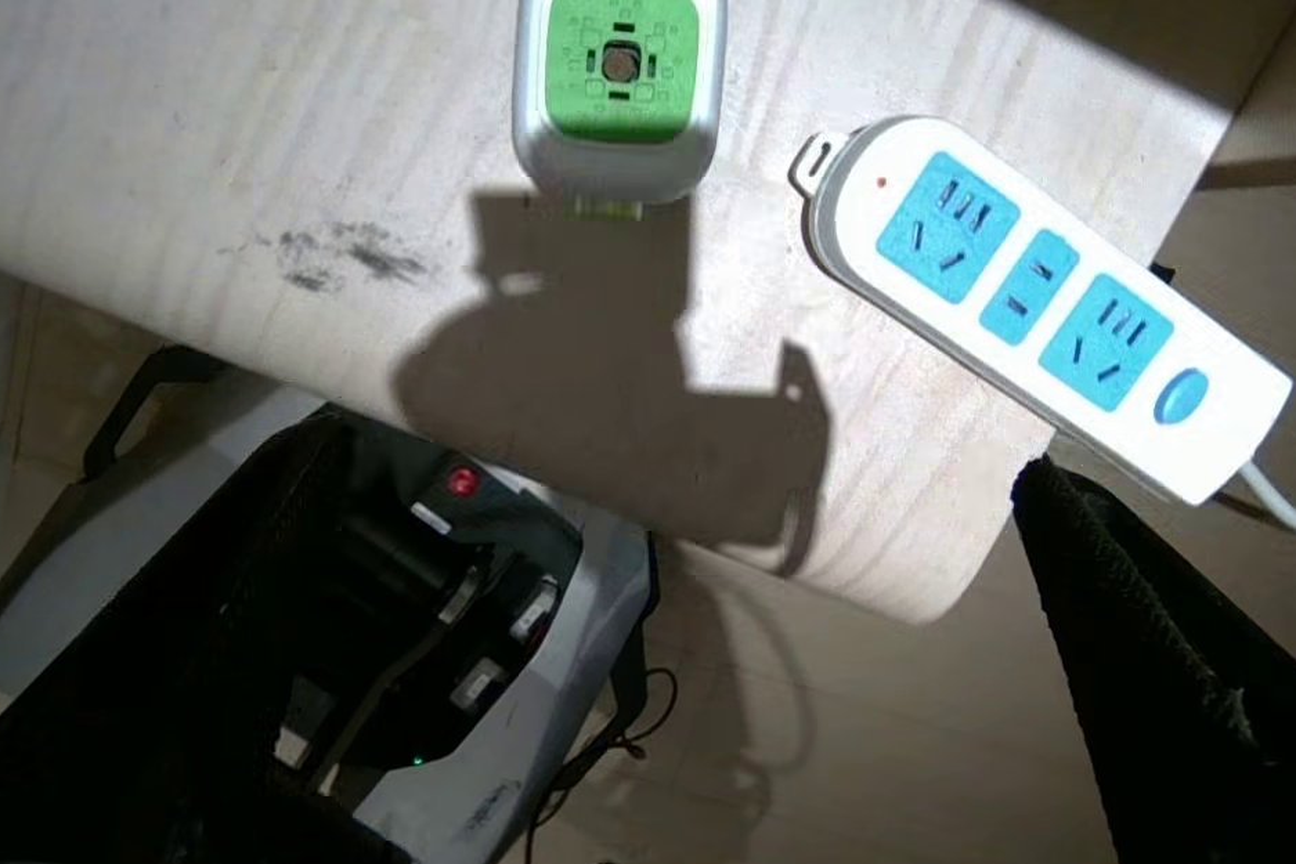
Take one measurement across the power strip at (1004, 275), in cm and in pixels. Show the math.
True size: about 17.5 cm
Endpoints: (808, 143), (1257, 445)
Size in pixels = sqrt((1257 - 808)^2 + (445 - 143)^2) = 541 px
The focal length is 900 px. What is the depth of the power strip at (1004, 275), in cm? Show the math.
Depth = focal length * true size / size in pixels = 900 * 17.5 / 541 = 29.1 cm
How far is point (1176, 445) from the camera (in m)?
0.29
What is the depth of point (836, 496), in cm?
34.1
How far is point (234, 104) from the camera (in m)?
0.29
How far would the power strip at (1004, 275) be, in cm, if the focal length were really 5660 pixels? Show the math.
Depth = focal length * true size / size in pixels = 5660 * 17.5 / 541 = 183.1 cm
